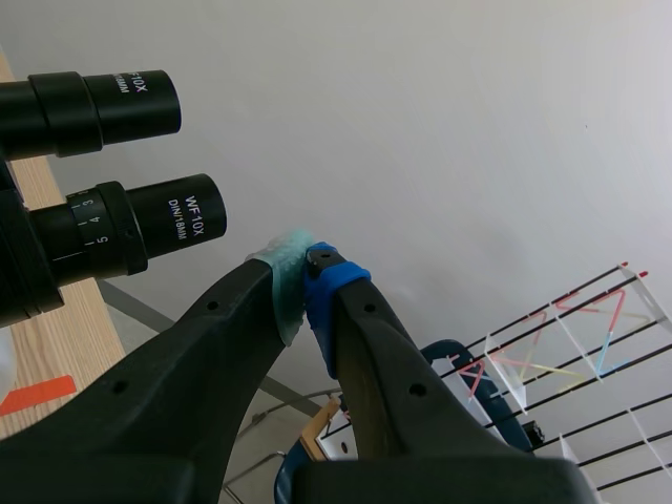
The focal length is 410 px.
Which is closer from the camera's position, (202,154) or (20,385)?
(20,385)

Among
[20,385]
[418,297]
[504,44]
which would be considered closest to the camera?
[20,385]

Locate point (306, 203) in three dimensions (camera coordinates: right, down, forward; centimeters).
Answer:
(-10.2, -12.9, 114.3)

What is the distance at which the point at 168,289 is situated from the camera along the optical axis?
1370 mm

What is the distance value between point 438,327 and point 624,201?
2.078 ft

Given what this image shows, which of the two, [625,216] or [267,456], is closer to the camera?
[625,216]

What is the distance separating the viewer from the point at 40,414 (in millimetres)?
389

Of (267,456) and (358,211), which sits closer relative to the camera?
(358,211)

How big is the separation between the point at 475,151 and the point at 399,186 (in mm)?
207

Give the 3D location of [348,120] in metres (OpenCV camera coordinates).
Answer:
(0.013, -0.316, 1.003)

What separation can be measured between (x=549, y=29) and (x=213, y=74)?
0.753m

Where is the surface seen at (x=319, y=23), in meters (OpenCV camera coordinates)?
(-0.050, -0.494, 0.889)

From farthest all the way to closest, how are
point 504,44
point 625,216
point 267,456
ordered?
1. point 267,456
2. point 625,216
3. point 504,44

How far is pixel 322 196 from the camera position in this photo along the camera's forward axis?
3.700 feet

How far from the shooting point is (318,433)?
106.0 centimetres

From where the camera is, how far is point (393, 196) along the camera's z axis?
110.9 centimetres

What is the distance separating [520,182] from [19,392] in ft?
3.474

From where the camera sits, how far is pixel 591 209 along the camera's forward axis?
107.2 cm

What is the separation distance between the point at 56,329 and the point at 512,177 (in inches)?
39.28

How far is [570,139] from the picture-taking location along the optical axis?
0.979 metres

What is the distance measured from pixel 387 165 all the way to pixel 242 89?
0.403 m

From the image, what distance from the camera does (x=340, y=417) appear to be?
113.5cm

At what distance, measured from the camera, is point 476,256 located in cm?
118.4
